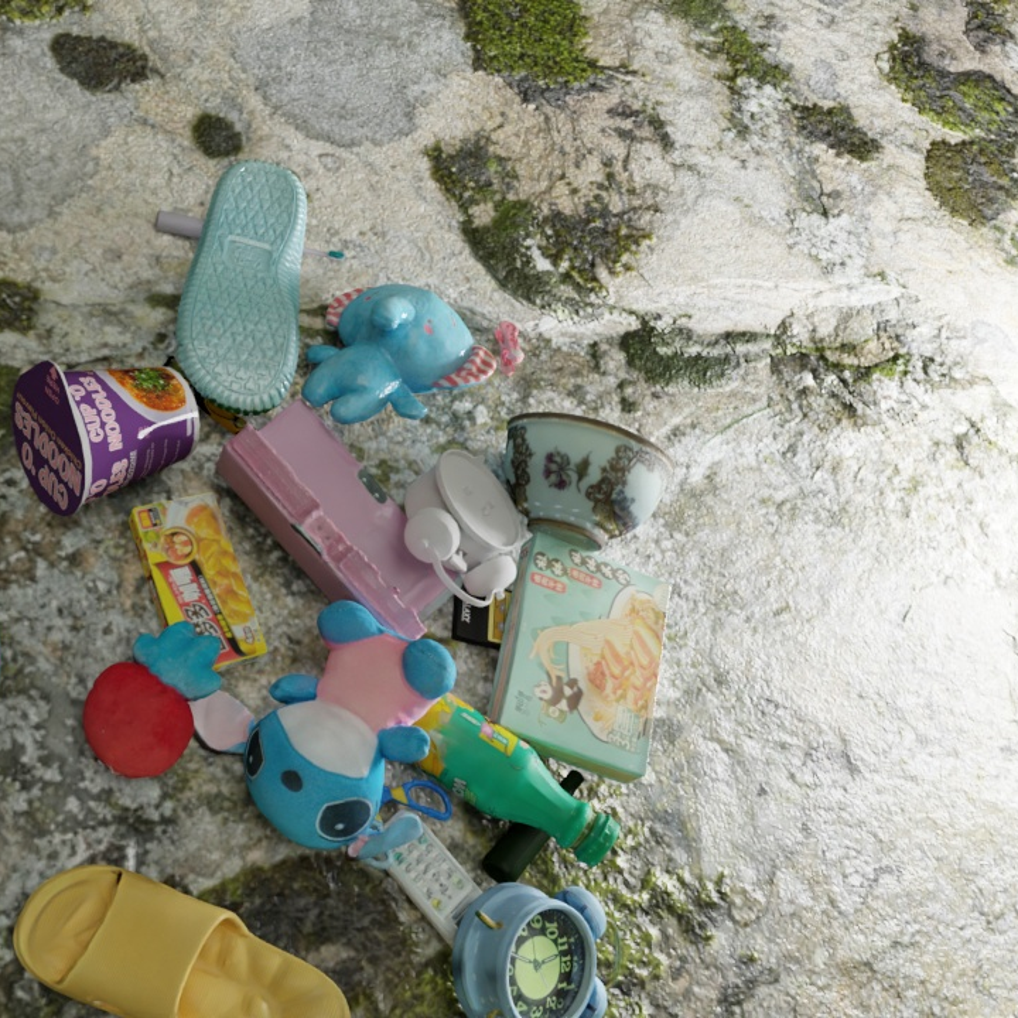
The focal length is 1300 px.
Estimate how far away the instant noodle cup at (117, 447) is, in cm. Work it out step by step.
Edges: (11, 425), (199, 425)
True span ~ 15.7 cm
Span in the image = 199 - 11 = 188 px
Depth = focal length * true span / span in the image = 1300 * 15.7 / 188 = 108.6 cm
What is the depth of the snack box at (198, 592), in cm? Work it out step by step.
Edges: (167, 500), (227, 665)
True span ~ 14.8 cm
Span in the image = sqrt((227 - 167)**2 + (665 - 500)**2) = 176 px
Depth = focal length * true span / span in the image = 1300 * 14.8 / 176 = 109.3 cm
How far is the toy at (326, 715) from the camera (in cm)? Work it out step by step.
Edges: (255, 805), (448, 649)
True span ~ 19.7 cm
Span in the image = sqrt((448 - 255)**2 + (805 - 649)**2) = 248 px
Depth = focal length * true span / span in the image = 1300 * 19.7 / 248 = 103.3 cm
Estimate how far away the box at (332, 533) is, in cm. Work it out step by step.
Edges: (243, 429), (426, 633)
True span ~ 23.7 cm
Span in the image = sqrt((426 - 243)**2 + (633 - 429)**2) = 274 px
Depth = focal length * true span / span in the image = 1300 * 23.7 / 274 = 112.4 cm
